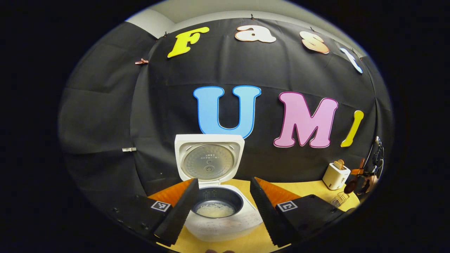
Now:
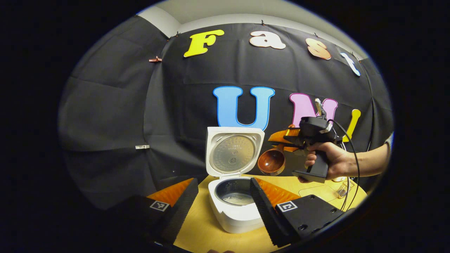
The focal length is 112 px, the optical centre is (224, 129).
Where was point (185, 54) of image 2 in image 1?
[168, 55]
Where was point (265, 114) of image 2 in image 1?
[250, 116]
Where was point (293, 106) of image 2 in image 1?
[283, 107]
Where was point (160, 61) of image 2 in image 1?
[146, 63]
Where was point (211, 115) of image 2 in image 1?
[193, 118]
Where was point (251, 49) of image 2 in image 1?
[236, 45]
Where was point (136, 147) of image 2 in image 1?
[123, 149]
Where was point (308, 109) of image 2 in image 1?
[301, 110]
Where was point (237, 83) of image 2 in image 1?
[218, 83]
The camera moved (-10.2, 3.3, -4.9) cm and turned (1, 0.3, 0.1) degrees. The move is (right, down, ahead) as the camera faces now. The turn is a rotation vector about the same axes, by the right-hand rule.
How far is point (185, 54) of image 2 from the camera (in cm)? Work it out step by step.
Match in image 1: (168, 55)
Lens distortion: too large to triangulate
Depth by eye: about 59.1 cm
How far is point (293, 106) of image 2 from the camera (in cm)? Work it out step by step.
Match in image 1: (283, 107)
Lens distortion: too large to triangulate
Depth by eye: about 53.0 cm
